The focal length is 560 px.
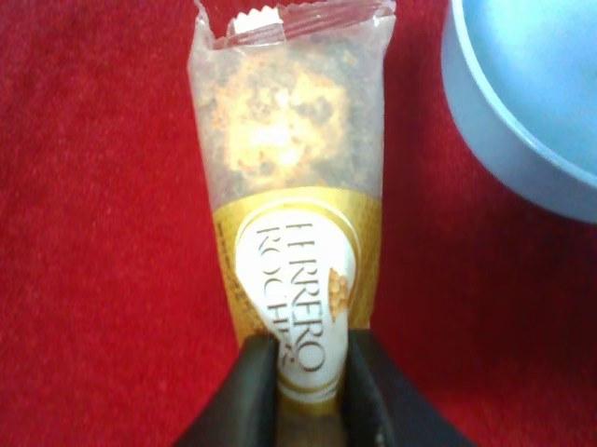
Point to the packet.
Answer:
(294,186)

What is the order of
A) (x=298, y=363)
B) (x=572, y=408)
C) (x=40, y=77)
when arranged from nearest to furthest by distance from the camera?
1. (x=298, y=363)
2. (x=572, y=408)
3. (x=40, y=77)

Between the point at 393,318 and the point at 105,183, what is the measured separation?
108 millimetres

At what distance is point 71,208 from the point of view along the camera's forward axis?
19.6 centimetres

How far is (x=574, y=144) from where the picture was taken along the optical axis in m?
0.186

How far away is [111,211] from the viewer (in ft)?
0.638

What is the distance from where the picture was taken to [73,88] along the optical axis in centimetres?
20.3

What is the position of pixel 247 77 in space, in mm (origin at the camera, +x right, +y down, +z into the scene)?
(-12, -32, 121)

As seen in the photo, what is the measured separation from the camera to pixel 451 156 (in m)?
0.189

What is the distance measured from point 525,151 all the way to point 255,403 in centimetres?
9.6

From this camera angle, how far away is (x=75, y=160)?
19.9 cm

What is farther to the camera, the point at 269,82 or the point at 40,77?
the point at 40,77

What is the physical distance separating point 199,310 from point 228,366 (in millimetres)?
20

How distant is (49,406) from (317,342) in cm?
12.6

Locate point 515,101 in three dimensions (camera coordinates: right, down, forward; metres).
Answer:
(0.070, -0.042, 0.190)

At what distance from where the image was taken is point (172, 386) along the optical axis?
18.4 cm

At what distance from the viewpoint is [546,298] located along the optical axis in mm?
180

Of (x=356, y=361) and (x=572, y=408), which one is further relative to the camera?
(x=572, y=408)
